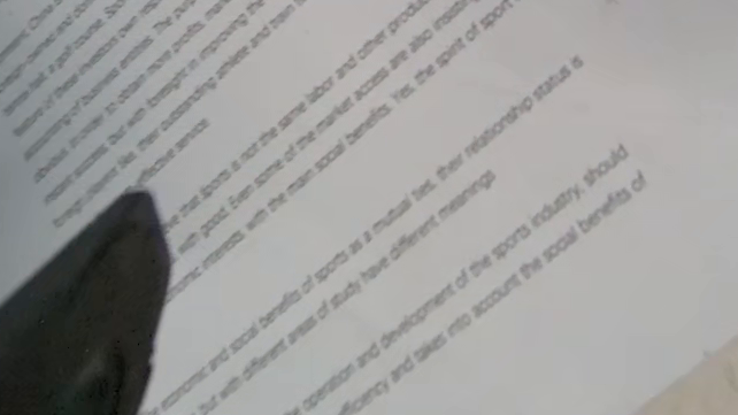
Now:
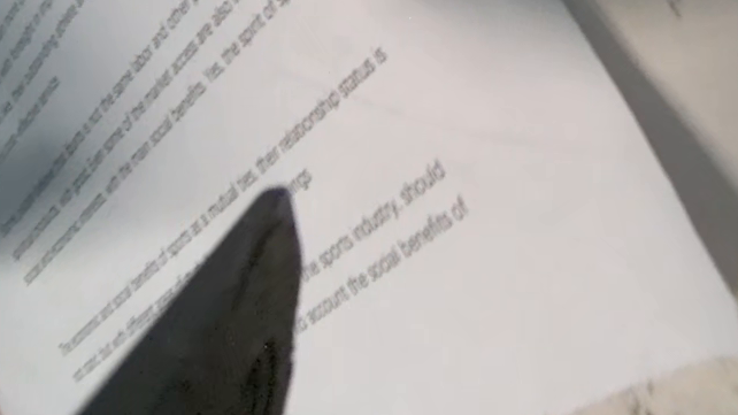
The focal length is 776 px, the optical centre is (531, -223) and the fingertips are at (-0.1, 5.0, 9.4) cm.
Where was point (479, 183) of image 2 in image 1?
[658, 157]
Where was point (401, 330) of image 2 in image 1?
[572, 302]
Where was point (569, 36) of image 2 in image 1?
out of view
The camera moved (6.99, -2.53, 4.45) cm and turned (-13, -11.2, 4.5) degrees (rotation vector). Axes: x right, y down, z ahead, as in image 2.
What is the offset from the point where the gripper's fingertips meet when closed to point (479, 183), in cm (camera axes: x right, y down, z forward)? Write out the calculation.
Same point in image 1: (658, 157)
Lens distortion: small
With the camera's turn undone = (658, 157) rotated by (13, 11.2, -4.5) degrees = (827, -45)
Parallax in x = 827 - 479 = 348 px
Pixels from centre = 827 - 531 = 296 px
Depth = (focal length × move right - pixels from centre × move ahead) / parallax = (776 × 6.99 - 296 × 4.45) / 348 = (5424.24 - 1317.2) / 348 = 4107.04 / 348 = 11.8 cm
Right of the camera ≈ -0.8 cm
Down from the camera ≈ 5.8 cm
From the fingertips = (right, down, depth) - fingertips = (-0.8, 5.8, 11.8) - (-0.1, 5.0, 9.4) = (-0.7, 0.8, 2.4) cm
Would closing now pinch that exact spot? no
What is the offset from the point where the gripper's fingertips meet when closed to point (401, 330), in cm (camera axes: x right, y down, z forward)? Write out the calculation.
Same point in image 1: (572, 302)
Lens distortion: small
With the camera's turn undone = (572, 302) rotated by (13, 11.2, -4.5) degrees = (746, 78)
Parallax in x = 746 - 401 = 345 px
Pixels from centre = 746 - 531 = 215 px
Depth = (focal length × move right - pixels from centre × move ahead) / parallax = (776 × 6.99 - 215 × 4.45) / 345 = (5424.24 - 956.75) / 345 = 4467.49 / 345 = 12.9 cm
Right of the camera ≈ -2.2 cm
Down from the camera ≈ 8.6 cm
From the fingertips = (right, down, depth) - fingertips = (-2.2, 8.6, 12.9) - (-0.1, 5.0, 9.4) = (-2.1, 3.6, 3.5) cm
Would closing now pinch that exact spot? no
